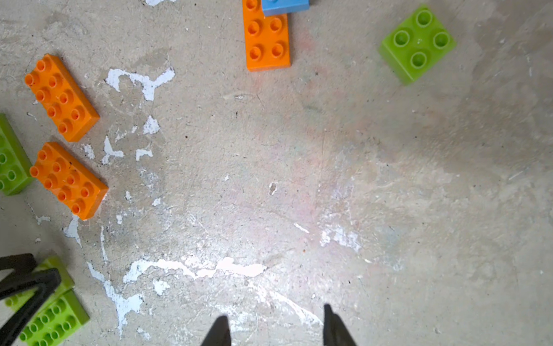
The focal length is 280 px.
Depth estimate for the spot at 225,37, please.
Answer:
It's about 21.6 centimetres away.
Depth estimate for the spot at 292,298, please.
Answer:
It's about 22.6 centimetres away.
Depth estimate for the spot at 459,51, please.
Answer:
It's about 18.9 centimetres away.
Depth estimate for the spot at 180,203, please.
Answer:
It's about 23.4 centimetres away.
